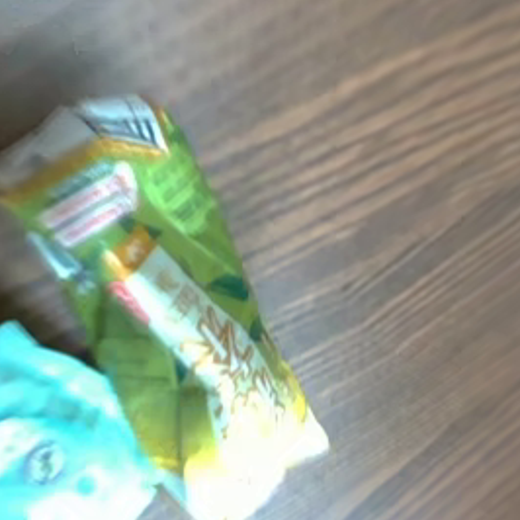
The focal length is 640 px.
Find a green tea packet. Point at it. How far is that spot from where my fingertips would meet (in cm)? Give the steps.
Where the fingertips would meet: pixel (206, 422), depth ≈ 9.5 cm
Green tea packet: pixel (108, 196), depth ≈ 16.3 cm
Ahead = object depth − fingertip depth = 16.3 − 9.5 = 6.8 cm
Right of the fingertips ≈ -2.6 cm
Down from the fingertips ≈ -3.4 cm
Straight-line distance = √(ahead² + right² + down²) = √(6.8² + (-2.6)² + (-3.4)²) = 8.0 cm
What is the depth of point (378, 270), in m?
0.251
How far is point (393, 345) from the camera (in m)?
0.261
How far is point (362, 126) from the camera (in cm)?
23.5
